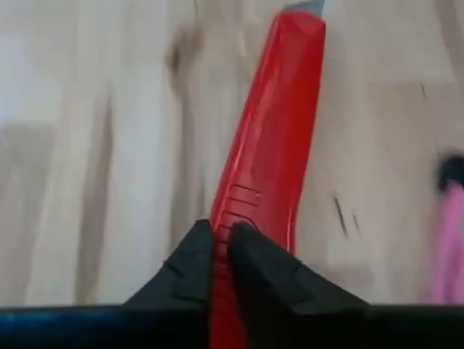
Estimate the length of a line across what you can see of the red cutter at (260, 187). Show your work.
Real size ~ 2.8 cm
Opposite edges: (221, 181), (300, 194)
Size in pixels = sqrt((300 - 221)**2 + (194 - 181)**2) = 80 px
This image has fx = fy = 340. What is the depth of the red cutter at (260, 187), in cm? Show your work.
Distance = focal length * real size / size in pixels = 340 * 2.8 / 80 = 11.9 cm
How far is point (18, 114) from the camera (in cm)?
13.0
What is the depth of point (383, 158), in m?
0.125
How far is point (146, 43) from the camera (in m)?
0.140
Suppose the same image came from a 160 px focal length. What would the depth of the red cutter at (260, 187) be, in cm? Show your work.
Distance = focal length * real size / size in pixels = 160 * 2.8 / 80 = 5.6 cm
